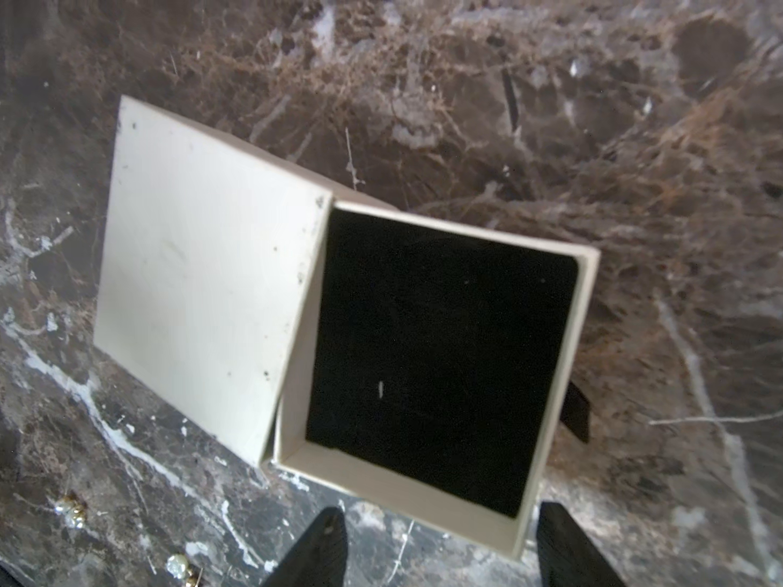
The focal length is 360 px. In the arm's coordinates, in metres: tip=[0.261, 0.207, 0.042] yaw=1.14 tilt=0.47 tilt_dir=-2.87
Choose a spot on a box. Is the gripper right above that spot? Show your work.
Box: at (309, 320)
Going straight down, the gripper lands at: (473, 465)
Gap right in the image ~ -0.039 m
Gap up in the image ~ 0.049 m
Image right, in the arm's axes = (cos(yaw), sin(yaw)) = (cos(1.14), sin(1.14)) = (0.418, 0.909)
Image up, in the arm's axes = (-sin(yaw), cos(yaw)) = (-0.909, 0.418)
Move = gap right * image right + gap up * image up = -0.039 * (0.418, 0.909) + 0.049 * (-0.909, 0.418) = (-0.061, -0.015) m
New position = tip + move = (0.261, 0.207) + (-0.061, -0.015) = (0.200, 0.192) m
Distance to move = sqrt((-0.061)**2 + (-0.015)**2) = 0.063 m
Lined up (within 0.02 m)? 0.063 >= 0.02, so no
